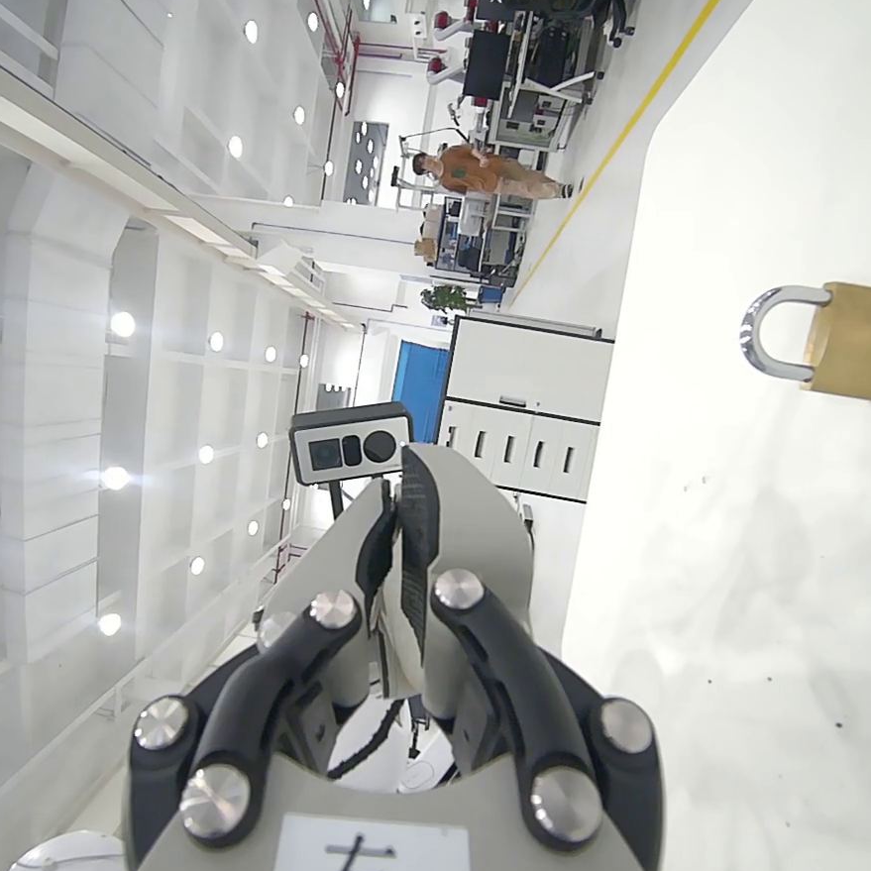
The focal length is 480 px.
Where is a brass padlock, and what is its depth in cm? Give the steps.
Position in the image: (856, 329)
Edges: (811, 390), (830, 283)
Apparent size = sqrt((830 - 811)**2 + (390 - 283)**2) = 109 px
Actual size ~ 4.3 cm
Distance = focal length * actual size / apparent size = 480 * 4.3 / 109 = 18.9 cm
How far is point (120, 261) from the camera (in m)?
3.675
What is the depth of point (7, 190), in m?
2.753
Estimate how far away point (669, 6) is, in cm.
221.2
